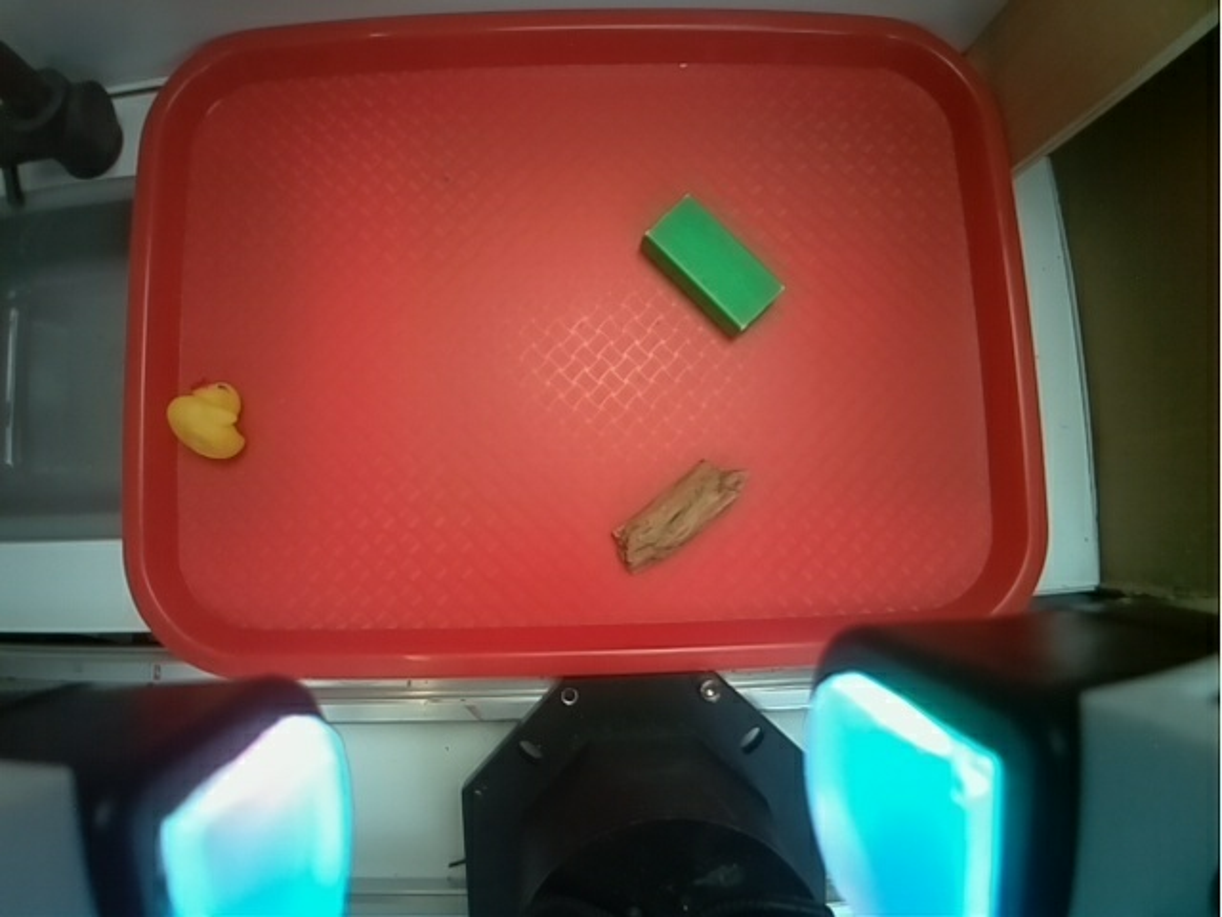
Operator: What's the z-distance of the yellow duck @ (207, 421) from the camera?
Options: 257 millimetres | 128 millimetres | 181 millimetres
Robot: 257 millimetres
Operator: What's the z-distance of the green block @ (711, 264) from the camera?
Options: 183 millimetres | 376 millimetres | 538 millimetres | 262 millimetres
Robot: 262 millimetres
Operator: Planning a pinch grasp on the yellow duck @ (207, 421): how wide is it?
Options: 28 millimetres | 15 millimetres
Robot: 28 millimetres
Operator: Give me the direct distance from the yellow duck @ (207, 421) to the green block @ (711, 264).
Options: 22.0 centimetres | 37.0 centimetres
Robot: 22.0 centimetres
